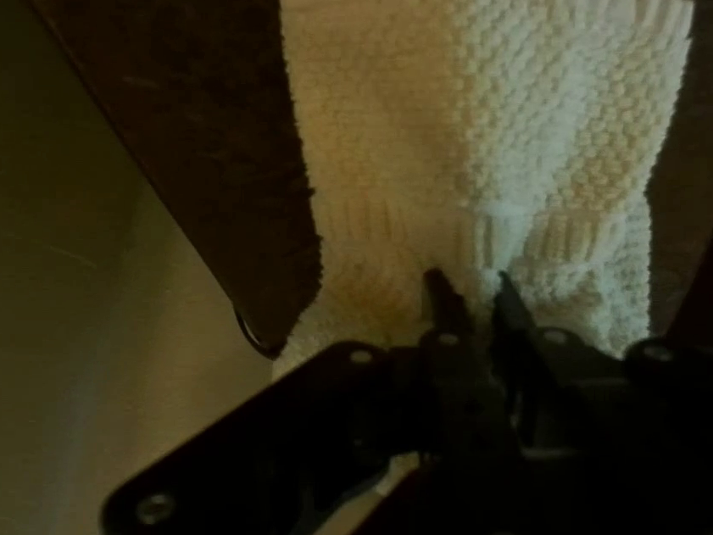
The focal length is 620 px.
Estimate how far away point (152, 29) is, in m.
0.187
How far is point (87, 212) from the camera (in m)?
0.502
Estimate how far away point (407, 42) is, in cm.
14.7
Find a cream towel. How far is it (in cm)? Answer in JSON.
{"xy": [490, 97], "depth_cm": 14.8}
